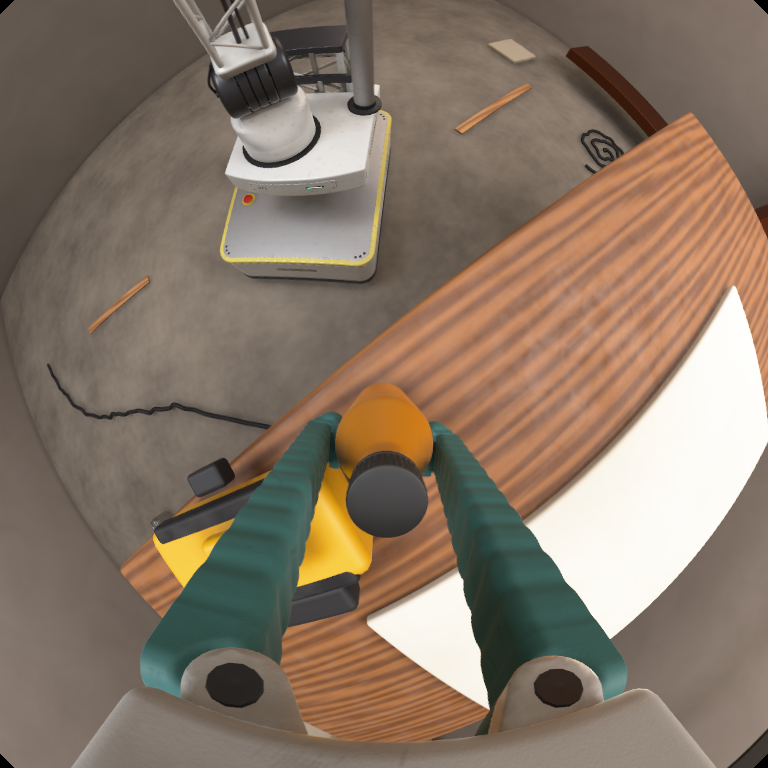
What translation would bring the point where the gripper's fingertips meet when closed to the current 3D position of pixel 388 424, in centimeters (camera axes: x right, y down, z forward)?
(0.4, -3.2, -11.1)

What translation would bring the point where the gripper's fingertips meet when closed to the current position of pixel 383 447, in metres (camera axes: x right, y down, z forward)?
(0.002, -0.023, -0.136)

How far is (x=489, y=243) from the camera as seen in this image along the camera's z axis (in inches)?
46.35

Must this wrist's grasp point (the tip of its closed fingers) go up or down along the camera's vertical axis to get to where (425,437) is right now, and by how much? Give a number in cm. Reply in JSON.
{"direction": "up", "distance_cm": 2.1}

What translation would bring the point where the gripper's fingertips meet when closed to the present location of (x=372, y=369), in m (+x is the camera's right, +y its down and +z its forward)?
(-0.013, -0.074, 0.104)

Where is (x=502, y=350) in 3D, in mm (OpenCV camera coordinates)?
(156, -44, 402)

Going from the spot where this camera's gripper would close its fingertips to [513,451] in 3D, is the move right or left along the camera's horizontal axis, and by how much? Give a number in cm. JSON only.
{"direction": "right", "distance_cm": 17.9}

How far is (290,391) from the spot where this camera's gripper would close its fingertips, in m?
0.974

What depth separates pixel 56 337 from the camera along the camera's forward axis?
46.17 inches

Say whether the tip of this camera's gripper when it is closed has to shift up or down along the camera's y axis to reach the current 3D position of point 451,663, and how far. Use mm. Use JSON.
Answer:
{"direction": "down", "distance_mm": 436}

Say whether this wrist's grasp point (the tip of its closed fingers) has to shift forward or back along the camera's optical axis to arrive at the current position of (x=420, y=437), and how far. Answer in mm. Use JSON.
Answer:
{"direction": "back", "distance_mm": 101}

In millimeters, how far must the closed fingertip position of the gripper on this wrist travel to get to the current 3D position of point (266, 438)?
190

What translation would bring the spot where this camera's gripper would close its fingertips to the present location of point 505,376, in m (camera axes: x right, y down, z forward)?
(0.162, -0.066, 0.106)

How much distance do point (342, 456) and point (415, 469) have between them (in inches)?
3.20

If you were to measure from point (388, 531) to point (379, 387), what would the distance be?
197 mm

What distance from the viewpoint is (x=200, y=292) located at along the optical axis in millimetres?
1177

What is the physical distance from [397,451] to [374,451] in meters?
0.012

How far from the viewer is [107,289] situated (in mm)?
1166

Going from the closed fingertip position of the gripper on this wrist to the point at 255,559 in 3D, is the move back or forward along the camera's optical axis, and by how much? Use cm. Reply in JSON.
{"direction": "back", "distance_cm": 22.5}

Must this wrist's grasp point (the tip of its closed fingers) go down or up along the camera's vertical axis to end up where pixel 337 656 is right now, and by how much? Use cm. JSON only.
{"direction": "down", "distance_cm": 43.6}
